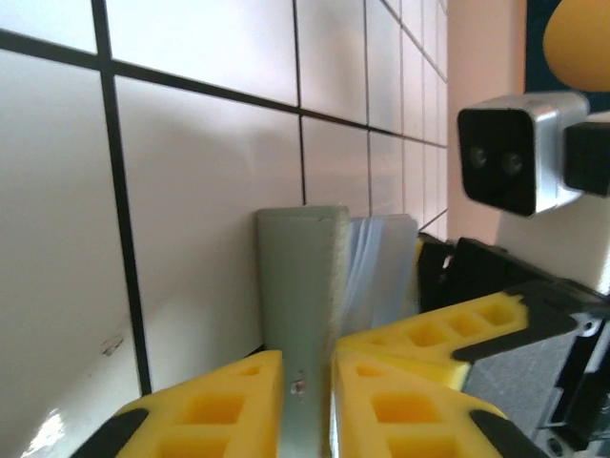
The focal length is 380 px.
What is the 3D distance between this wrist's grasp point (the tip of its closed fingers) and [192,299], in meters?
0.047

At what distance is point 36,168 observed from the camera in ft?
0.261

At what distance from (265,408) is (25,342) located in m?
0.054

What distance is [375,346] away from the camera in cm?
11.0

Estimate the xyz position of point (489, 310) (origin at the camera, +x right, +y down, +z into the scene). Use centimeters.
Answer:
(6.0, 2.5, 12.0)

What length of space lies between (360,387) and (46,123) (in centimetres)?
8.6

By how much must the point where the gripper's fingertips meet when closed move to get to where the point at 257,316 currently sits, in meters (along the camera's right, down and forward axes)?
(-0.020, 0.000, 0.059)

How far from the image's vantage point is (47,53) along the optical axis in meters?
0.081

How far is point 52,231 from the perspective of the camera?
0.083 metres

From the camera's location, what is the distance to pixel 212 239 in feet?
0.420

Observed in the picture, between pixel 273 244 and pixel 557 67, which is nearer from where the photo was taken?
pixel 273 244

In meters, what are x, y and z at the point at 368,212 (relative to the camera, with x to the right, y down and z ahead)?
(0.046, -0.013, 0.269)

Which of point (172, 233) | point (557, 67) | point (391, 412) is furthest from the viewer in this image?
point (557, 67)

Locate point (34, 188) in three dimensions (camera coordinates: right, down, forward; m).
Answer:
(-0.057, -0.009, 0.079)

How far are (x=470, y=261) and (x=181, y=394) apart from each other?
0.144 m

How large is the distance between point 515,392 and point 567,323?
25 mm

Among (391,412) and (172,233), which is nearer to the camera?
(391,412)

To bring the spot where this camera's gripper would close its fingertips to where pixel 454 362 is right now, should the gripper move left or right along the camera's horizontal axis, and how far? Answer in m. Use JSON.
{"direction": "right", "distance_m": 0.039}

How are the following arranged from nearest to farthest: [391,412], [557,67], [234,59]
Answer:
[391,412], [234,59], [557,67]

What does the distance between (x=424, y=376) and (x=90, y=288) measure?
0.289ft

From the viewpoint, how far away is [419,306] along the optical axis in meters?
0.185

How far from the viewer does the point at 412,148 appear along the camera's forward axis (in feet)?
1.266

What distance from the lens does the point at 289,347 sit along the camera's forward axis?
13.0 cm

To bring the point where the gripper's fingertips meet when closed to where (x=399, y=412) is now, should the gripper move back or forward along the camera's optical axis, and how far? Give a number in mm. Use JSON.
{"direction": "back", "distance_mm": 22}

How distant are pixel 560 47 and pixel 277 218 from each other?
25.90 inches

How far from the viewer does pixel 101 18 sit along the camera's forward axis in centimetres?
9.1

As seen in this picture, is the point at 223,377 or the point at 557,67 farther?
the point at 557,67
